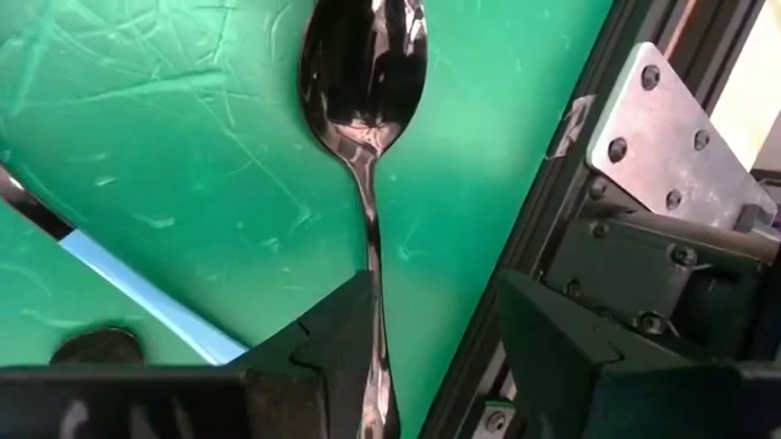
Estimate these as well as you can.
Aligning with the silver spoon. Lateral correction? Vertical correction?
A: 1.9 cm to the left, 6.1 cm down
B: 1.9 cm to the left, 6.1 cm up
B
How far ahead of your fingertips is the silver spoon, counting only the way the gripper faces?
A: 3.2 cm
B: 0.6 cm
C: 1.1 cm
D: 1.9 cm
A
